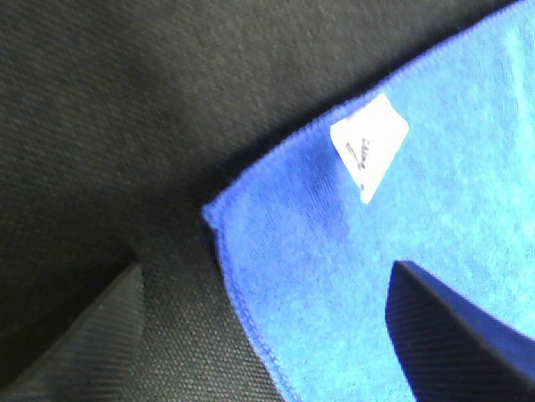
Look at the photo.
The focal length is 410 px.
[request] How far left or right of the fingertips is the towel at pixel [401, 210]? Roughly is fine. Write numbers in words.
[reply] Right five centimetres
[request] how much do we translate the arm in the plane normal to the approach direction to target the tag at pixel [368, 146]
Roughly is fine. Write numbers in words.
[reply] Right four centimetres, up three centimetres
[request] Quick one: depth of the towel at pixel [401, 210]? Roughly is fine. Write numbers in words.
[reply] Sixteen centimetres
